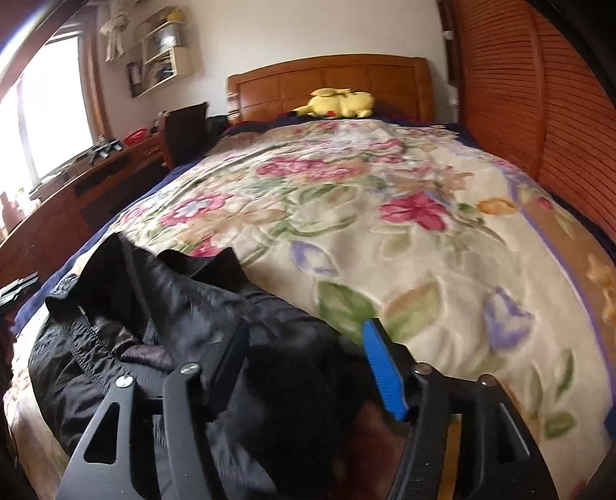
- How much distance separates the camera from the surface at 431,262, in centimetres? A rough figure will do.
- about 28cm
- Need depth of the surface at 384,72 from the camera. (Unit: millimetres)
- about 1095mm
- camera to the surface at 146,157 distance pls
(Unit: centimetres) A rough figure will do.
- about 126cm
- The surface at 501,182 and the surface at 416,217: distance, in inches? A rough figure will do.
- about 10in
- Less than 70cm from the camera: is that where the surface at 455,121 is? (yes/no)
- no
